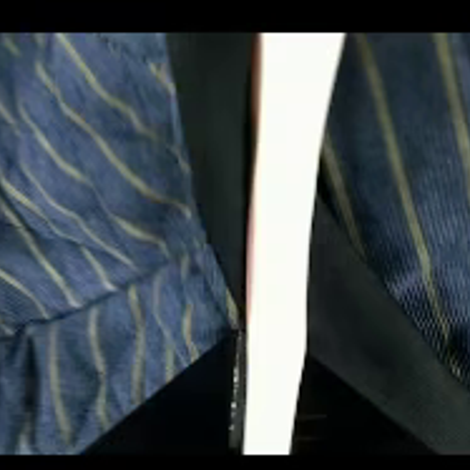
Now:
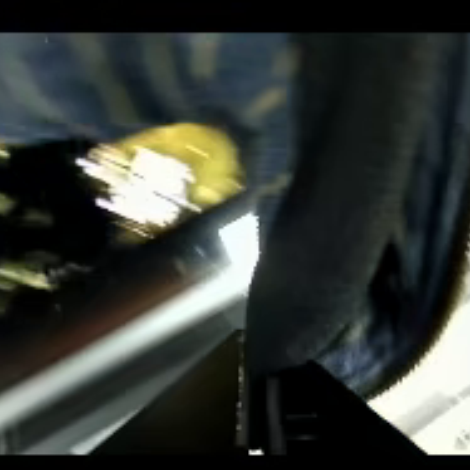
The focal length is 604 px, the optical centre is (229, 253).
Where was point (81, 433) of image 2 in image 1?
out of view
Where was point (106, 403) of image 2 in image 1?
out of view
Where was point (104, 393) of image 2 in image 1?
out of view
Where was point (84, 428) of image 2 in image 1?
out of view
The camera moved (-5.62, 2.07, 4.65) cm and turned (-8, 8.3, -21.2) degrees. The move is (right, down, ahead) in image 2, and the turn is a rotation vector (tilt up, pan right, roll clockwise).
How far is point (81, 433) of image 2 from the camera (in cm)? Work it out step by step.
Same point in image 1: out of view, so can't triangulate
Depth by eye ≈ 30.0 cm
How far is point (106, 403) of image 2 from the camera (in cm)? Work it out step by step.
Same point in image 1: out of view, so can't triangulate
Depth by eye ≈ 30.1 cm
